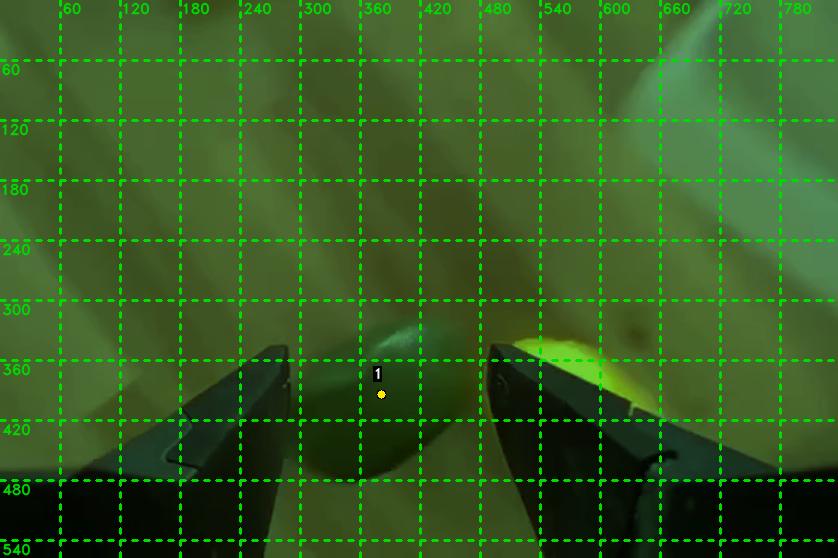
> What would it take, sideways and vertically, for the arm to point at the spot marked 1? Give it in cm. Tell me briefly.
Adjust 0.1 cm left and 3.8 cm down.
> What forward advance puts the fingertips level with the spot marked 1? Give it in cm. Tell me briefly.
About 4.8 cm along the axis.
